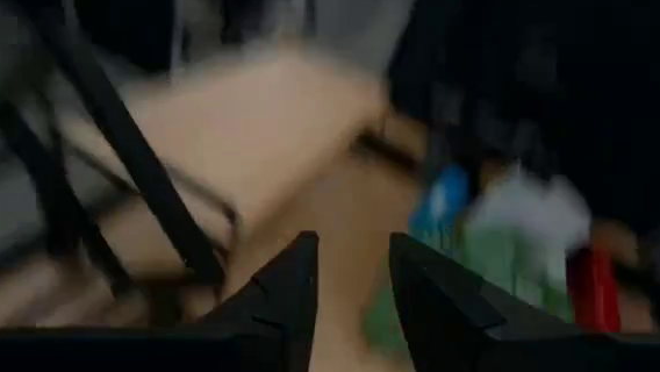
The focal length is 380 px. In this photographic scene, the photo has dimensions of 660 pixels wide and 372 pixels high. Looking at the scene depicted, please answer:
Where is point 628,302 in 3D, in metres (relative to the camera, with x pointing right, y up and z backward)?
(0.431, -0.169, -0.555)

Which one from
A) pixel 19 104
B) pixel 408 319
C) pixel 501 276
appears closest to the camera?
pixel 408 319

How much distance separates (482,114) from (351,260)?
240mm

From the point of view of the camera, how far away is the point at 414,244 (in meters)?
0.096

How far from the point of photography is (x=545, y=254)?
38.9 cm

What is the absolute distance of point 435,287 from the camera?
74 mm

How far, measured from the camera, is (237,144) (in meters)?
0.349

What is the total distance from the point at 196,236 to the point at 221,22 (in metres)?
2.227

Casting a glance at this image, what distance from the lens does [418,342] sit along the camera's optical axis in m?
0.084

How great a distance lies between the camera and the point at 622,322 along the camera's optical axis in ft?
1.713

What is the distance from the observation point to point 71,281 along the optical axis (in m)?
0.358

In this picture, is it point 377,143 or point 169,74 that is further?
point 169,74

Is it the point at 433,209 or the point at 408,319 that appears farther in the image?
the point at 433,209

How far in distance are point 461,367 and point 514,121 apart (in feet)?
1.494

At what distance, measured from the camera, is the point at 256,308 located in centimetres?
6.2

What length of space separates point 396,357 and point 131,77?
78.07 inches

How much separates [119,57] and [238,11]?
711mm

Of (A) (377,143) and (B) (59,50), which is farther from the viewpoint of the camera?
(A) (377,143)

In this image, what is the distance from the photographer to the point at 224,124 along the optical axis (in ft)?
1.195

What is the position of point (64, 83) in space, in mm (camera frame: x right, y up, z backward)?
(-158, 61, -216)

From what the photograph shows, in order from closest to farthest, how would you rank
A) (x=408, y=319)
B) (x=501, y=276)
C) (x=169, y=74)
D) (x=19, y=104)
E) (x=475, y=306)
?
(x=475, y=306)
(x=408, y=319)
(x=19, y=104)
(x=501, y=276)
(x=169, y=74)

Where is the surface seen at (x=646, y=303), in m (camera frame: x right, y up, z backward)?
(0.464, -0.173, -0.563)

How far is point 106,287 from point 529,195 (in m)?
0.452
